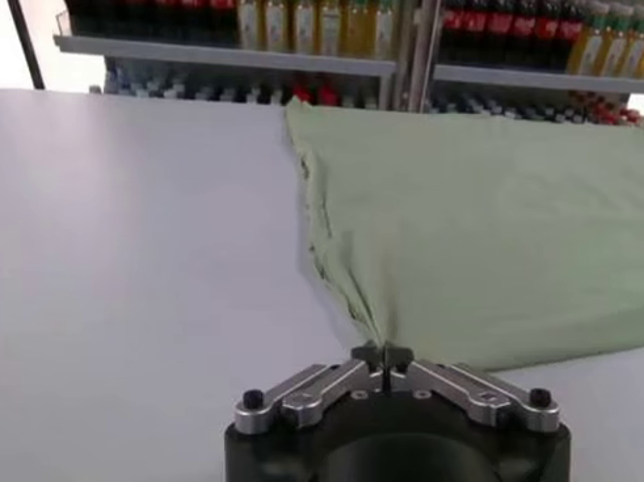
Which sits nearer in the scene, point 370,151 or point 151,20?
point 370,151

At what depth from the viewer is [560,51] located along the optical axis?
4.010ft

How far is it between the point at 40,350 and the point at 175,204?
0.151 m

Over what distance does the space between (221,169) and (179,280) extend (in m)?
0.157

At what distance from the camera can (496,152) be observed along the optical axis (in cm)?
47.8

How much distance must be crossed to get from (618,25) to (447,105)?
0.517 m

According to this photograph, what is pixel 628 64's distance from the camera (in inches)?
48.22

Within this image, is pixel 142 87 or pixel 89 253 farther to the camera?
pixel 142 87

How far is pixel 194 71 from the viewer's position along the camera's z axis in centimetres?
142.4

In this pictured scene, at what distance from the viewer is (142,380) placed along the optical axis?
21.6 cm

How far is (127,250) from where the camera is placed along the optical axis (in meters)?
0.299

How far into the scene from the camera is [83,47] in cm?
116.7

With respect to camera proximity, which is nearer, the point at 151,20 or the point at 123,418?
the point at 123,418

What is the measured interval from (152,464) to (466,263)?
0.724ft

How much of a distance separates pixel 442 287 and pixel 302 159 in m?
0.206

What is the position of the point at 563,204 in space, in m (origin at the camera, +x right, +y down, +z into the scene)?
(0.221, -0.033, 0.378)

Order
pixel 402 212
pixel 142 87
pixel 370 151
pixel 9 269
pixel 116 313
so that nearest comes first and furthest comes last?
pixel 116 313 → pixel 9 269 → pixel 402 212 → pixel 370 151 → pixel 142 87

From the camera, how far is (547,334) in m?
0.240

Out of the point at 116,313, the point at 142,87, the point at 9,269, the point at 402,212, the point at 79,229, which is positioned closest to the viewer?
the point at 116,313

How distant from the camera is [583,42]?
3.940ft

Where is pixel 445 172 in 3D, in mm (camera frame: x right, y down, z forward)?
(124, -69, 426)

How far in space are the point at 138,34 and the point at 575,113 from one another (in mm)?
1365

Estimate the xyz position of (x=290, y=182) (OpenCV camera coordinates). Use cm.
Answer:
(-2.7, -5.2, 39.4)
